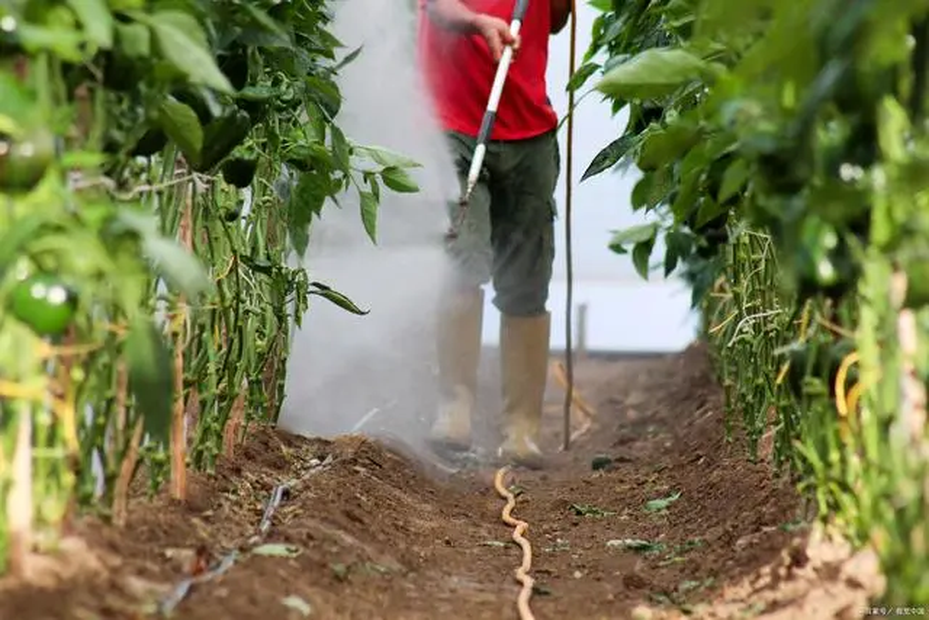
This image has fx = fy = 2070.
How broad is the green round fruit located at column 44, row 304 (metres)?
0.08m.

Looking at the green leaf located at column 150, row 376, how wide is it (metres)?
0.06m.

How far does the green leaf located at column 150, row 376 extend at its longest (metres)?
0.16m.

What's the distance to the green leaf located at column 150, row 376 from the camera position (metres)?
2.58m.

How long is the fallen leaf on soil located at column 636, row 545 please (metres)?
0.10m.

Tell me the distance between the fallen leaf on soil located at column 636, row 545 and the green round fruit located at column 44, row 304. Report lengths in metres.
1.49m.

